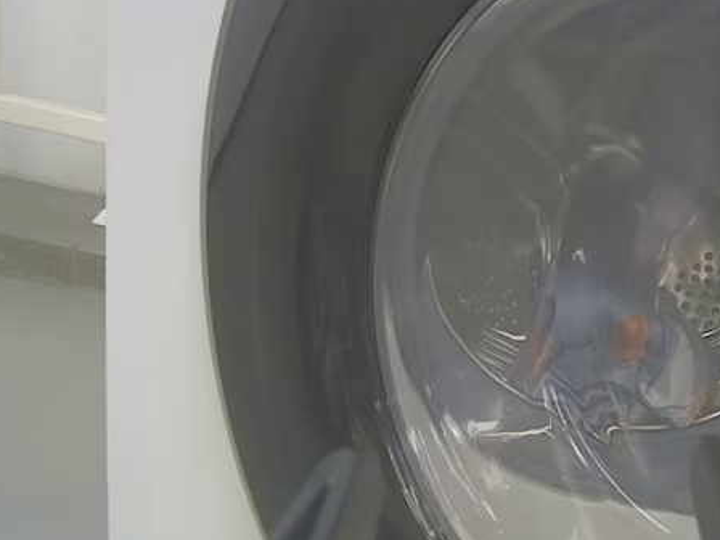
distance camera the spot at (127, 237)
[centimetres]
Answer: approx. 46.0 centimetres
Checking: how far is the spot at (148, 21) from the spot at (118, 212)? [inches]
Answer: approx. 3.8 inches
